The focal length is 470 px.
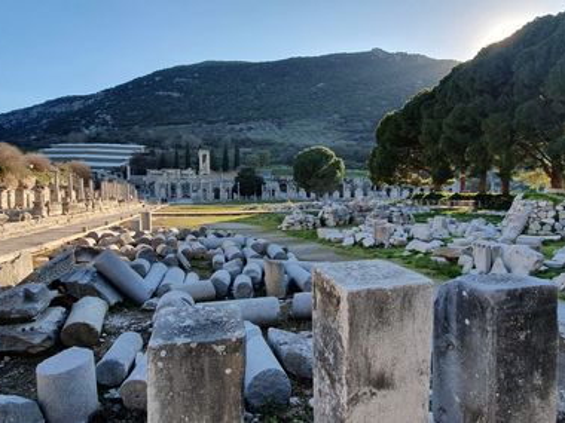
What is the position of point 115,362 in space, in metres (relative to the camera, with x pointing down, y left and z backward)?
(1.43, 1.58, -4.39)

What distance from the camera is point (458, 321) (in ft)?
8.97

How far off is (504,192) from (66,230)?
23.7 m

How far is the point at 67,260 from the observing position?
8472mm

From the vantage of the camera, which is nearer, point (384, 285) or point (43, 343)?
point (384, 285)

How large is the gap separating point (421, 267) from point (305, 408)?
6564 millimetres

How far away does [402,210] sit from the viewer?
23.8 metres

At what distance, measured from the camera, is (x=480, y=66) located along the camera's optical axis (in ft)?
94.3

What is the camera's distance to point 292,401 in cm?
402

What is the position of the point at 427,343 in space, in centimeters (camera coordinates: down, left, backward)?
(67, -74, -237)

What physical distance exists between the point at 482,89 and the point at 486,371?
29.9 meters

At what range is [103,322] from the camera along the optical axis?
20.2ft

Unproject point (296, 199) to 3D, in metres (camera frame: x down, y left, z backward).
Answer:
(-1.71, -2.04, -67.32)

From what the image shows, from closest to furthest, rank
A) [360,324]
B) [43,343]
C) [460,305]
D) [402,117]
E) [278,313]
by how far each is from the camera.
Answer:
[360,324], [460,305], [43,343], [278,313], [402,117]

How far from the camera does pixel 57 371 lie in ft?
11.5

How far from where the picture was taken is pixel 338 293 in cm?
226

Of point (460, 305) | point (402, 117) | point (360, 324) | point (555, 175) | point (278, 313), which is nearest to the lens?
point (360, 324)

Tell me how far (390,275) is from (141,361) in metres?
2.88

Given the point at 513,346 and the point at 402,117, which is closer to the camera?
the point at 513,346

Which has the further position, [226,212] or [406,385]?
[226,212]

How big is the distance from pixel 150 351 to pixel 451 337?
174 centimetres

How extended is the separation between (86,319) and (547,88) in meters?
25.1

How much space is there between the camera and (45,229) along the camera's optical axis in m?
18.7
